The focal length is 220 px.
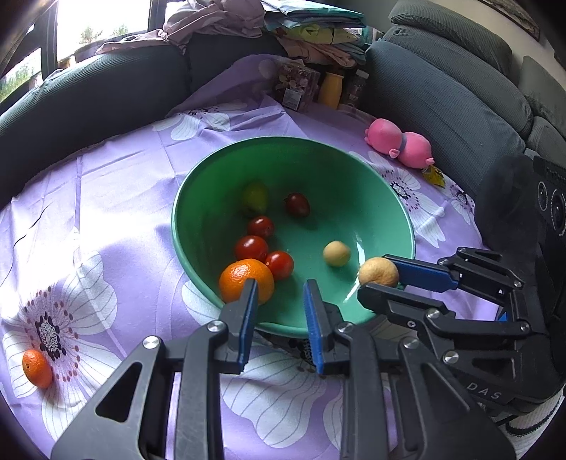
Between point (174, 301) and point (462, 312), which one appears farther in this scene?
point (462, 312)

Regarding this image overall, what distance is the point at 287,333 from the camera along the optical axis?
10.9cm

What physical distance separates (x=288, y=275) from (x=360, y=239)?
0.310 feet

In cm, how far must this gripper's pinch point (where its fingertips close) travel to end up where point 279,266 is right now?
5.8

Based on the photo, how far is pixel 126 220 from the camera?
21.0 centimetres

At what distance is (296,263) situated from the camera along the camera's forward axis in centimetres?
21.9

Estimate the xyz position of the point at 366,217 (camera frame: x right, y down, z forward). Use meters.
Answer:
(0.092, -0.016, 0.228)

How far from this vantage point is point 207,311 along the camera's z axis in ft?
0.47

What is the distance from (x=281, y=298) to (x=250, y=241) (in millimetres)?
60

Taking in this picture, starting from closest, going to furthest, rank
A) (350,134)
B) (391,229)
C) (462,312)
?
1. (391,229)
2. (462,312)
3. (350,134)

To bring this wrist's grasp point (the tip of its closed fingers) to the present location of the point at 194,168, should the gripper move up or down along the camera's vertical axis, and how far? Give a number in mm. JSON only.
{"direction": "up", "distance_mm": 89}

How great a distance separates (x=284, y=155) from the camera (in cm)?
23.7

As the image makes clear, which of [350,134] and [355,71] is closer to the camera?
[350,134]

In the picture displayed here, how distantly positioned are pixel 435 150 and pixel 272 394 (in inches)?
26.48

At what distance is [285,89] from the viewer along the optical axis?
45.9 centimetres

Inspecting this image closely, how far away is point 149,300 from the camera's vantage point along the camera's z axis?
0.476 feet

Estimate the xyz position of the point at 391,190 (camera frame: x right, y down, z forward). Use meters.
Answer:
(0.108, -0.042, 0.198)

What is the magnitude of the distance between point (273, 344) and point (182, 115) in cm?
44.0

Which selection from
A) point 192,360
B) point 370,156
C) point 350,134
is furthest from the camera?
point 350,134

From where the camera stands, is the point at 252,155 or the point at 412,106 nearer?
the point at 252,155

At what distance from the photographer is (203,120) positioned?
0.35 meters

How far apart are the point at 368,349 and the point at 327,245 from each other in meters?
0.15

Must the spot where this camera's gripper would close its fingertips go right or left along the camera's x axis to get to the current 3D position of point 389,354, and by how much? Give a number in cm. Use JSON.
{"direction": "right", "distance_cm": 3.9}

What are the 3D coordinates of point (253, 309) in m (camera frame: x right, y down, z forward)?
(-0.014, 0.036, 0.096)

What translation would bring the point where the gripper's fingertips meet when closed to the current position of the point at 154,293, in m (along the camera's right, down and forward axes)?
(-0.104, 0.015, 0.017)

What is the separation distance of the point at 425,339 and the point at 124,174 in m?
0.38

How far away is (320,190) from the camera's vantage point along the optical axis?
0.26 meters
